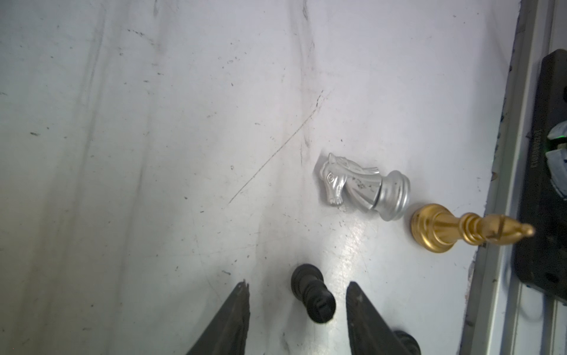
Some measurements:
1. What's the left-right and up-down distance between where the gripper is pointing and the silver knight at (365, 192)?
4.2 cm to the right, 3.0 cm up
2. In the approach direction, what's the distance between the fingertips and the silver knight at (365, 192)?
About 3.5 cm
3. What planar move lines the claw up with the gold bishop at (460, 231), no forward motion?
8.9 cm to the right, 1.7 cm up
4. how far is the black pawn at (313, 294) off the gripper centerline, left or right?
1.0 cm to the right
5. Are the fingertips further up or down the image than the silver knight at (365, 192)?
Down
